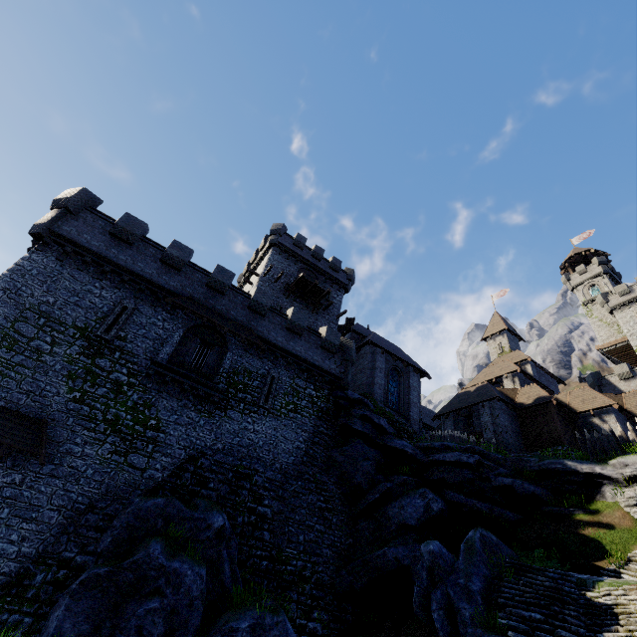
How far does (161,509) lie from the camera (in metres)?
12.3

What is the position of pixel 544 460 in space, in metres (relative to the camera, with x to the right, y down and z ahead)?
(13.83, 8.66, 19.45)

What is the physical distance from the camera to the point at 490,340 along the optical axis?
46844 millimetres

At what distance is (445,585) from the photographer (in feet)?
40.2

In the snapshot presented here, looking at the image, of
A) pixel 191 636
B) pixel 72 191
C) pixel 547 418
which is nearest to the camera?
pixel 191 636

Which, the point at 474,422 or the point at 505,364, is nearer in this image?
the point at 474,422

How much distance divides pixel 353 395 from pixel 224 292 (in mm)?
11169

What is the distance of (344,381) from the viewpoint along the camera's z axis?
75.6 feet

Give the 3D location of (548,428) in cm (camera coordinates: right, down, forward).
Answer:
(1901, 908, 2628)

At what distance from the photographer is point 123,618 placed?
937cm

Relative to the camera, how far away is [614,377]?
39.2m

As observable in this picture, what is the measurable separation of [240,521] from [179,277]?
1395cm

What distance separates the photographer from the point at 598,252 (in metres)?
58.3

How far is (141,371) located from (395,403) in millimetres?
18306

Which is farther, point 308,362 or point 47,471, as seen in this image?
point 308,362

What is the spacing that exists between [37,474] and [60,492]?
1.13 meters

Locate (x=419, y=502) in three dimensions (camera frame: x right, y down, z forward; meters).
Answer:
(5.52, 10.03, 17.39)

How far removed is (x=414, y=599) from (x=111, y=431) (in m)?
14.7

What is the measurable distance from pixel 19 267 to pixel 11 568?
504 inches

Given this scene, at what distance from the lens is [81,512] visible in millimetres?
12758

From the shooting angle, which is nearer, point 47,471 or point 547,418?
point 47,471

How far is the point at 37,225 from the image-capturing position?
1680 cm

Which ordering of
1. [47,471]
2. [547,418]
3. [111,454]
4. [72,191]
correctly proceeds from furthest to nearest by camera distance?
[547,418]
[72,191]
[111,454]
[47,471]
